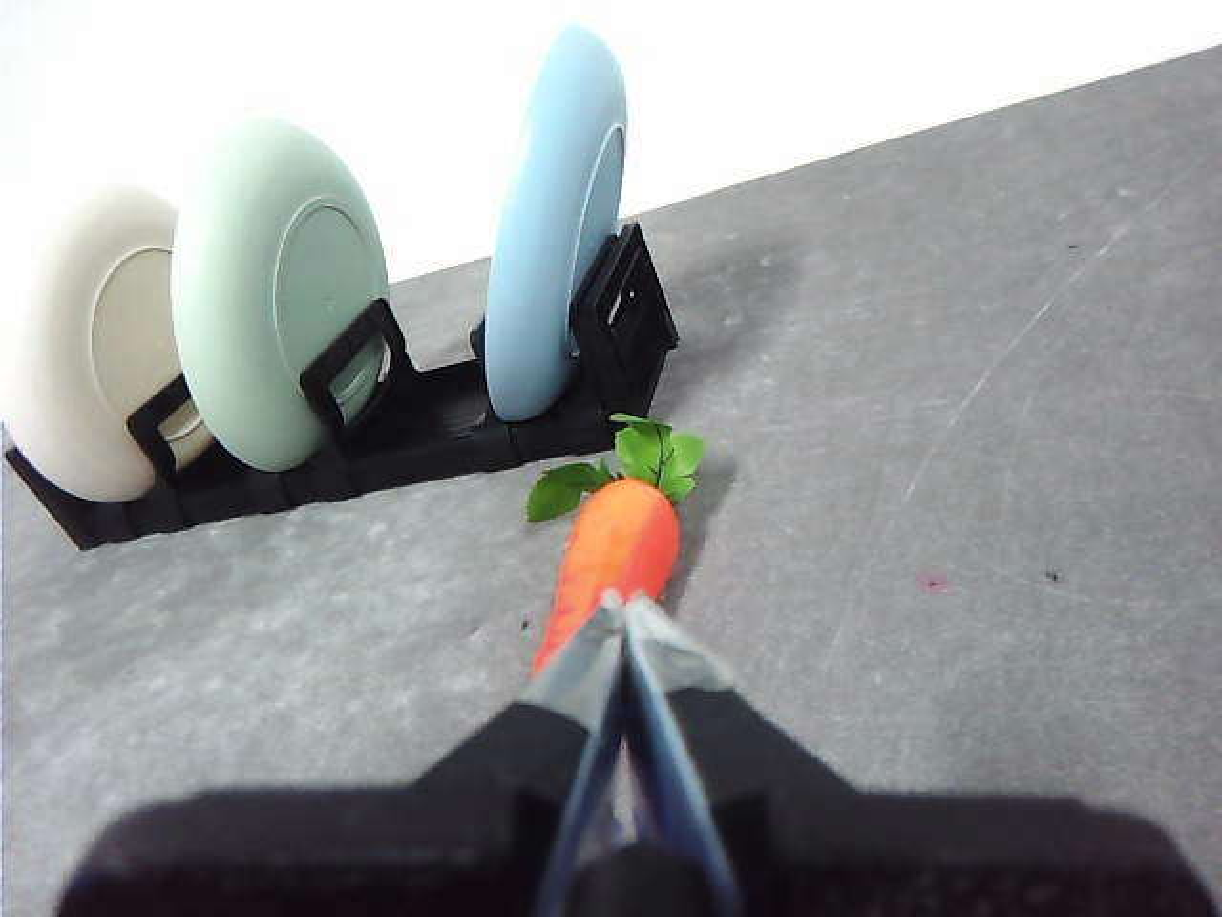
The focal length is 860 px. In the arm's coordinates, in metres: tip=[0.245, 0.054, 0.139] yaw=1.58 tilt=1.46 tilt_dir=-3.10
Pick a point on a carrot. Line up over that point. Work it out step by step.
Carrot: at (615, 549)
Where the gripper would land: below the image
Gap right in the image ≈ -0.030 m
Gap up in the image ≈ 0.158 m
Image right, in the arm's axes = (cos(yaw), sin(yaw)) = (cos(1.58), sin(1.58)) = (-0.009, 1.000)
Image up, in the arm's axes = (-sin(yaw), cos(yaw)) = (-1.000, -0.009)
Move = gap right × image right + gap up × image up = -0.030 × (-0.009, 1.000) + 0.158 × (-1.000, -0.009) = (-0.158, -0.031) m
Target = tip + move = (0.245, 0.054) + (-0.158, -0.031) = (0.087, 0.023) m
Distance to move = √((-0.158)² + (-0.031)²) = 0.161 m
Lined up before the move (within 0.02 m)? 0.161 ≥ 0.02, so no
